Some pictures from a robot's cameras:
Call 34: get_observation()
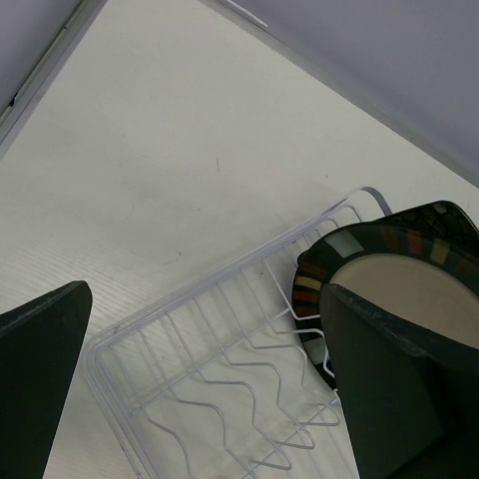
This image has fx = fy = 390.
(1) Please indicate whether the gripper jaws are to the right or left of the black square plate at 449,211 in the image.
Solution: left
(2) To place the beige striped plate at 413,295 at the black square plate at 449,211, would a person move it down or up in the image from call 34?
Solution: up
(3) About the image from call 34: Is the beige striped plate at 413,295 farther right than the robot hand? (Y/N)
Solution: Y.
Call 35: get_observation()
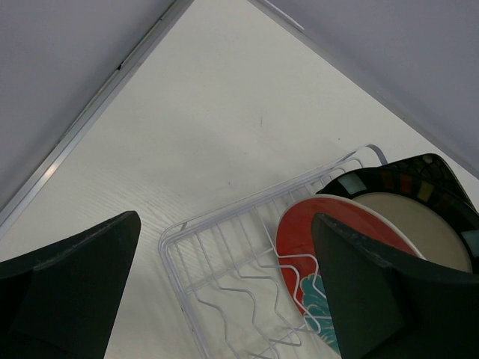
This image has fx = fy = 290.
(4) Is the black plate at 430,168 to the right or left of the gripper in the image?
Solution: right
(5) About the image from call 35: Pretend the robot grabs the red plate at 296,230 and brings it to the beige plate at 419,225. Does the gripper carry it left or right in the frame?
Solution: right
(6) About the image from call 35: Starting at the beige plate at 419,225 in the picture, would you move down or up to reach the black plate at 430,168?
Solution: up
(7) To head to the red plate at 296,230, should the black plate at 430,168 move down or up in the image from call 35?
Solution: down
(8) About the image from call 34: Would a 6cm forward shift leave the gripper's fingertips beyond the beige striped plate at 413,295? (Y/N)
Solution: N.
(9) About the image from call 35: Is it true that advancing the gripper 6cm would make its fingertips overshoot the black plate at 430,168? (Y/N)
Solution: N.
